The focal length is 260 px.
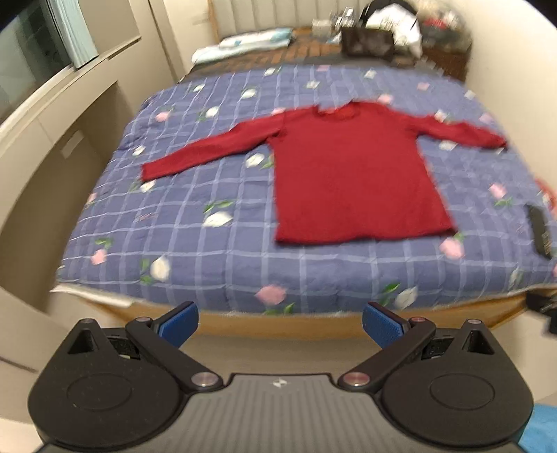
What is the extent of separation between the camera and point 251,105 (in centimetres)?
82.1

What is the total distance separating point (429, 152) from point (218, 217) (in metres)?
0.585

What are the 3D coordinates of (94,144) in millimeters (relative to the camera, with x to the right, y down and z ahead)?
(-1501, -788, 1574)

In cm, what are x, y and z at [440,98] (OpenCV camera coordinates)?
(63.6, -57.3, 76.3)

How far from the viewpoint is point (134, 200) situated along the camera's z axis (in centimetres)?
63.3

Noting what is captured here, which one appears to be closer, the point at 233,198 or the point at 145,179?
the point at 233,198

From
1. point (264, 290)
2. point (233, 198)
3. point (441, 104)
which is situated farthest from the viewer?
point (441, 104)

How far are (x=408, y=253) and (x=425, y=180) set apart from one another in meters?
0.216

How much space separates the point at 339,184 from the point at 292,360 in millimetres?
667

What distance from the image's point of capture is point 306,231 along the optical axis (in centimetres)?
49.7

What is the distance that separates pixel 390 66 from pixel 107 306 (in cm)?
154.2

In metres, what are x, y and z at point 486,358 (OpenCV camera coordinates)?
(0.064, 0.036, 0.055)

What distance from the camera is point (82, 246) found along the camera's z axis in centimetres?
57.4

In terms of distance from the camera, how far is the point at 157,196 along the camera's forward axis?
62.8 cm

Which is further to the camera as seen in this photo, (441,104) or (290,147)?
(441,104)

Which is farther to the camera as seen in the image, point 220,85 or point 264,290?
point 220,85

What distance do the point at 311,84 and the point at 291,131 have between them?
346mm

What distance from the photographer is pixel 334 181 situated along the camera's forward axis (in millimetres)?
559

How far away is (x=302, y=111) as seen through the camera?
0.743m

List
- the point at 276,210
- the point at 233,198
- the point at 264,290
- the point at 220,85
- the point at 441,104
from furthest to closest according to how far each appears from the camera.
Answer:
the point at 220,85, the point at 441,104, the point at 233,198, the point at 276,210, the point at 264,290

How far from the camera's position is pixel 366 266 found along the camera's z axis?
0.459 meters

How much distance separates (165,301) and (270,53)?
1477 mm

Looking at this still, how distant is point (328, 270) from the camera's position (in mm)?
468
